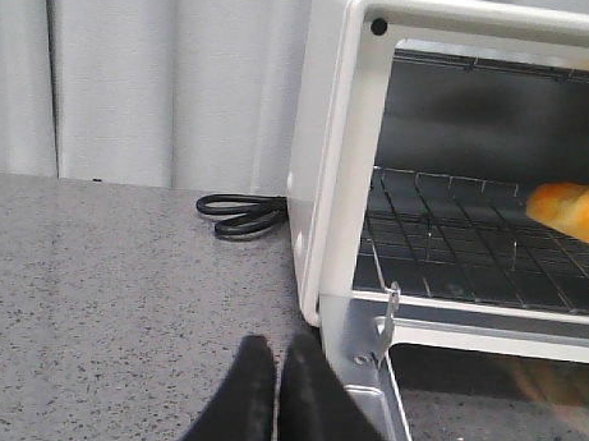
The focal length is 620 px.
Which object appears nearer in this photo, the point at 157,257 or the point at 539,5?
the point at 157,257

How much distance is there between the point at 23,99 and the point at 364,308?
0.40m

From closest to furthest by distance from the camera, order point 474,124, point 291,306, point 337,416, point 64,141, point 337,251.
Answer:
point 337,416 → point 337,251 → point 291,306 → point 474,124 → point 64,141

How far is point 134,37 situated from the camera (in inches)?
21.98

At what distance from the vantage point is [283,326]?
40.1cm

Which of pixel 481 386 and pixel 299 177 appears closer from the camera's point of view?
pixel 481 386

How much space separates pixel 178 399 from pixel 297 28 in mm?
358

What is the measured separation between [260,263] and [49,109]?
0.26 m

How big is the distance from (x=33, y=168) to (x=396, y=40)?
0.43 m

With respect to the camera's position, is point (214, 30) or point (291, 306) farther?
point (214, 30)

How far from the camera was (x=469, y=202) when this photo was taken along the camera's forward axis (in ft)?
1.86

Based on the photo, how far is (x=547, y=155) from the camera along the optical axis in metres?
0.55

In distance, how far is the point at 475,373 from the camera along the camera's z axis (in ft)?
1.23

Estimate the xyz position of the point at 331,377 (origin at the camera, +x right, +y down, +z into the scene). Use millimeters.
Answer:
(5, 23, 92)

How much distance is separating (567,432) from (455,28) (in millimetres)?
214

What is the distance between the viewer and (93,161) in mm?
603

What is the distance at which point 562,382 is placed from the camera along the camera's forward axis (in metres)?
0.38

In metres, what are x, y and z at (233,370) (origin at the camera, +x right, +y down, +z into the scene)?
(-0.009, 0.023, 0.096)

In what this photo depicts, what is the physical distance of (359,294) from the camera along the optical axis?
35.8cm

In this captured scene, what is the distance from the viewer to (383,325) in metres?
0.31

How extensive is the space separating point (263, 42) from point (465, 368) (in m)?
0.34

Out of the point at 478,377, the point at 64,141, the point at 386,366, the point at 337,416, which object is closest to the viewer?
the point at 337,416

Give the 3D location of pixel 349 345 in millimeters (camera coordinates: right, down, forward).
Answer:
(27, 62, 314)
